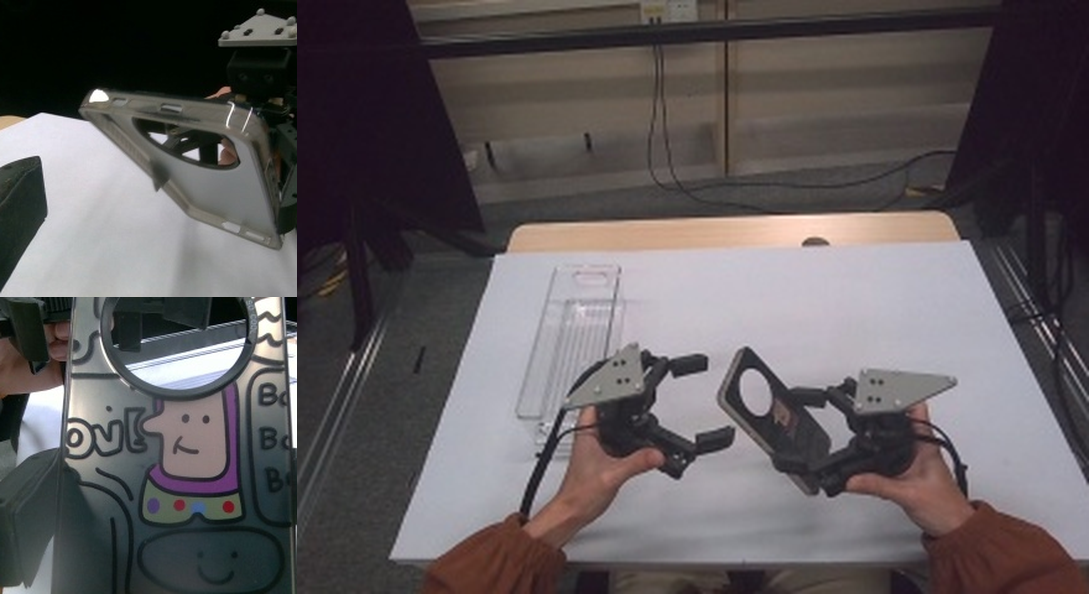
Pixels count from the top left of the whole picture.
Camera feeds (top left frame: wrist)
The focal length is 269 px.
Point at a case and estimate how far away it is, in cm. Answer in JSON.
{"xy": [205, 185], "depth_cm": 17.1}
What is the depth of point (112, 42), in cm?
121.0
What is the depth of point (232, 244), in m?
0.281
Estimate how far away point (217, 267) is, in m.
0.251
